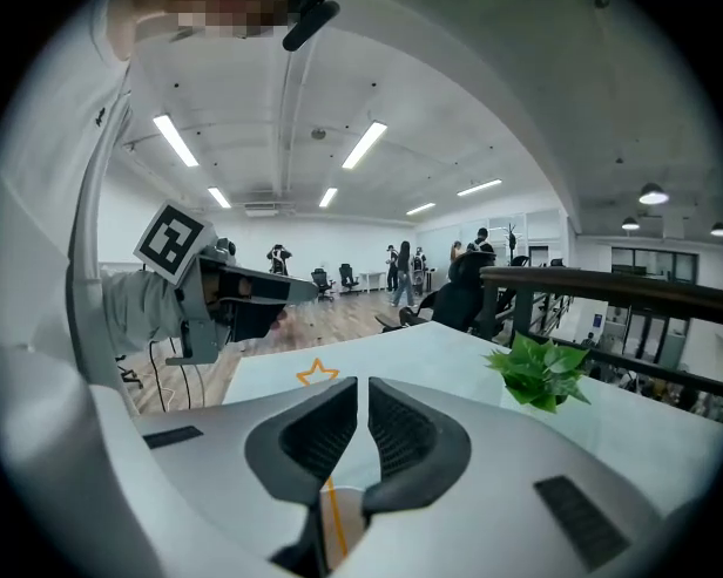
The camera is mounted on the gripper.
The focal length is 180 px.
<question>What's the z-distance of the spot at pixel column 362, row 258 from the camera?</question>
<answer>Looks like 6309mm.</answer>
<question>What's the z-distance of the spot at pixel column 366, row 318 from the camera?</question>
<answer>Looks like 3494mm.</answer>
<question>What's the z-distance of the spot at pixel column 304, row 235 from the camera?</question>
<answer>Looks like 5569mm.</answer>
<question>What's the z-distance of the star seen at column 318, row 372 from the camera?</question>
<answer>Looks like 446mm.</answer>
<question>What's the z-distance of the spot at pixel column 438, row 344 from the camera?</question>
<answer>Looks like 572mm.</answer>
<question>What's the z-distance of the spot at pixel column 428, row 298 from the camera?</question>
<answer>Looks like 1558mm.</answer>
